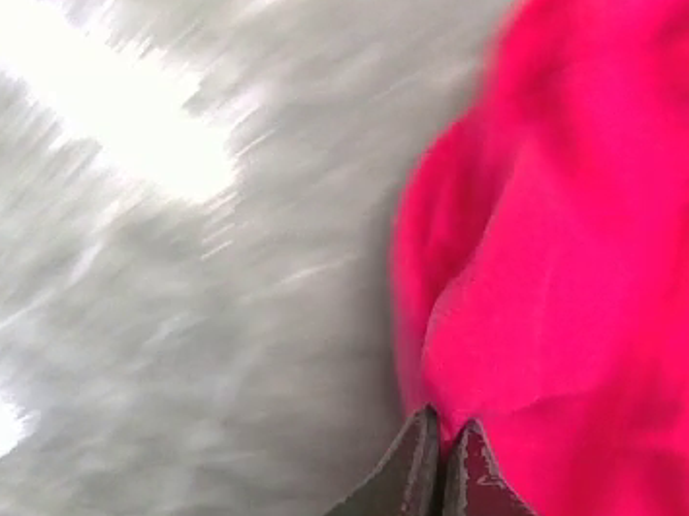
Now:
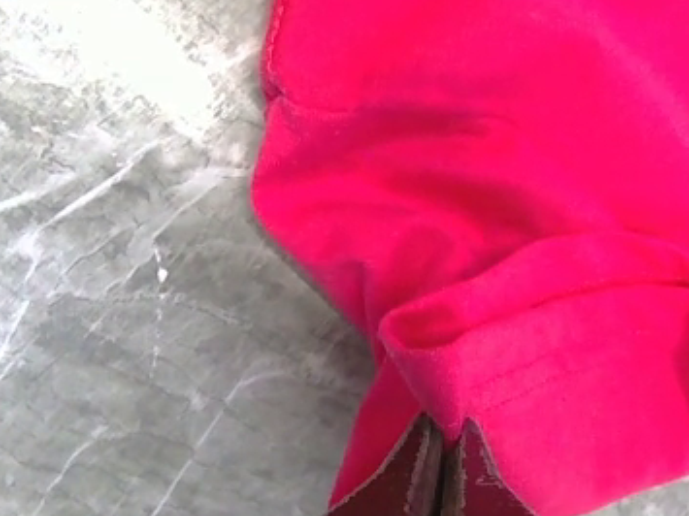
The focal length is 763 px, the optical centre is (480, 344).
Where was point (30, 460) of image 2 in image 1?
[120, 345]
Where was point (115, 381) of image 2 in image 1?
[188, 274]
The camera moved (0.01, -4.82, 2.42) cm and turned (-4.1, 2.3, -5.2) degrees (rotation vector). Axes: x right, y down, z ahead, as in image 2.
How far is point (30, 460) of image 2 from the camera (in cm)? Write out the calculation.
Match in image 1: (120, 345)
Lens distortion: small
Without the rotation = (120, 345) rotated by (4.1, -2.3, 5.2) degrees = (84, 255)
Disparity in y = 255 − 460 = -205 px
Pixels from centre = 255 − 344 = -89 px
Depth = (focal length × move down − pixels from centre × move ahead) / disparity = (763 × (-4.82) − (-89) × 2.42) / (-205) = (-3677.66 − (-215.38)) / (-205) = -3462.28 / (-205) = 16.9 cm
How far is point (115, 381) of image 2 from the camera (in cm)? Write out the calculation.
Match in image 1: (188, 274)
Lens distortion: small
Without the rotation = (188, 274) rotated by (4.1, -2.3, 5.2) degrees = (159, 189)
Disparity in y = 189 − 381 = -192 px
Pixels from centre = 189 − 344 = -155 px
Depth = (focal length × move down − pixels from centre × move ahead) / disparity = (763 × (-4.82) − (-155) × 2.42) / (-192) = (-3677.66 − (-375.1)) / (-192) = -3302.56 / (-192) = 17.2 cm
